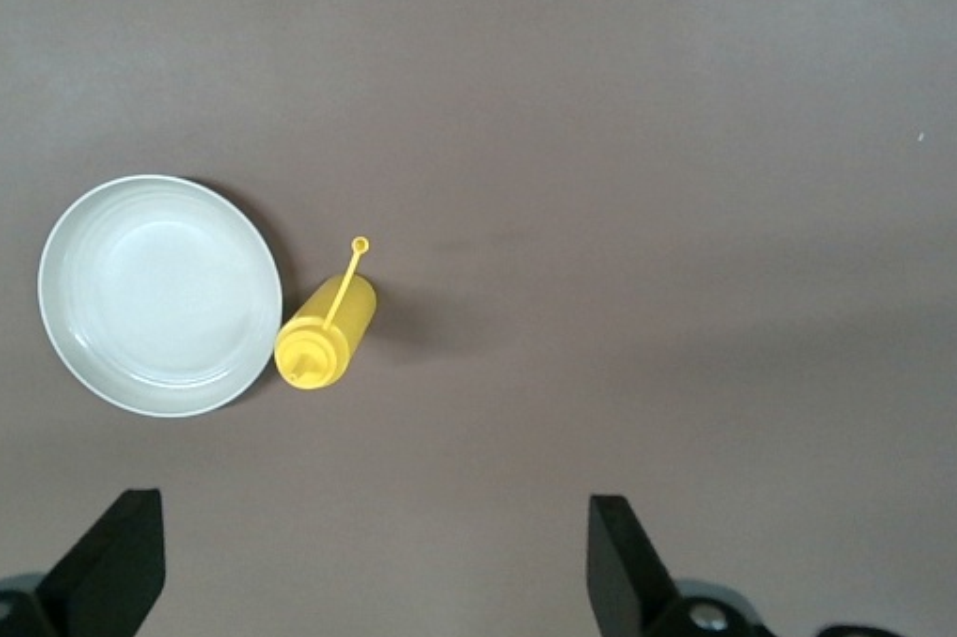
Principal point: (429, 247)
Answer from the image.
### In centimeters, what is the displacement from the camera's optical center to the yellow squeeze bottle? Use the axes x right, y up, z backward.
(-6.7, -5.5, -44.0)

